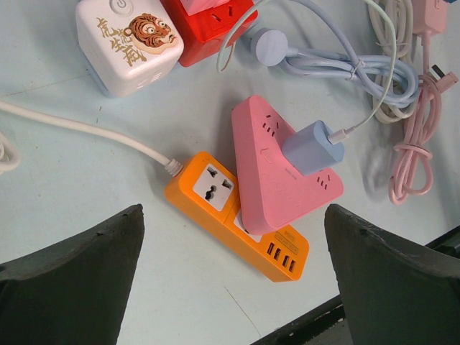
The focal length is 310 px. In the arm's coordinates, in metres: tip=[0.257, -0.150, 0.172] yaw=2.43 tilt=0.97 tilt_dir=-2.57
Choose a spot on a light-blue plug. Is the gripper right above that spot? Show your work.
Light-blue plug: at (312, 154)
Going straight down, the gripper lands at: (175, 200)
Offset right in the image: about 0.119 m
Offset up in the image: about 0.042 m
Image right, in the arm's axes = (cos(yaw), sin(yaw)) = (cos(2.43), sin(2.43)) = (-0.757, 0.653)
Image up, in the arm's axes = (-sin(yaw), cos(yaw)) = (-0.653, -0.757)
Move = offset right * image right + offset up * image up = 0.119 * (-0.757, 0.653) + 0.042 * (-0.653, -0.757) = (-0.118, 0.046) m
Goal = tip + move = (0.257, -0.150) + (-0.118, 0.046) = (0.139, -0.104) m
Length of the move = sqrt((-0.118)^2 + 0.046^2) = 0.127 m
Lined up (within 0.02 m)? 0.127 >= 0.02, so no
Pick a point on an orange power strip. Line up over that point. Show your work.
Orange power strip: at (202, 192)
Going straight down, the gripper lands at: (175, 200)
Offset right in the image: about 0.022 m
Offset up in the image: about 0.007 m
Image right, in the arm's axes = (cos(yaw), sin(yaw)) = (cos(2.43), sin(2.43)) = (-0.757, 0.653)
Image up, in the arm's axes = (-sin(yaw), cos(yaw)) = (-0.653, -0.757)
Move = offset right * image right + offset up * image up = 0.022 * (-0.757, 0.653) + 0.007 * (-0.653, -0.757) = (-0.021, 0.009) m
Goal = tip + move = (0.257, -0.150) + (-0.021, 0.009) = (0.236, -0.141) m
Length of the move = sqrt((-0.021)^2 + 0.009^2) = 0.023 m
Lined up before the move (within 0.02 m)? 0.023 >= 0.02, so no
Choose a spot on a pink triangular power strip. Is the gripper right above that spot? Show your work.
Pink triangular power strip: at (282, 194)
Going straight down, the gripper lands at: (175, 200)
Offset right in the image: about 0.095 m
Offset up in the image: about 0.005 m
Image right, in the arm's axes = (cos(yaw), sin(yaw)) = (cos(2.43), sin(2.43)) = (-0.757, 0.653)
Image up, in the arm's axes = (-sin(yaw), cos(yaw)) = (-0.653, -0.757)
Move = offset right * image right + offset up * image up = 0.095 * (-0.757, 0.653) + 0.005 * (-0.653, -0.757) = (-0.075, 0.058) m
Goal = tip + move = (0.257, -0.150) + (-0.075, 0.058) = (0.182, -0.092) m
Length of the move = sqrt((-0.075)^2 + 0.058^2) = 0.095 m
Lined up (within 0.02 m)? 0.095 >= 0.02, so no
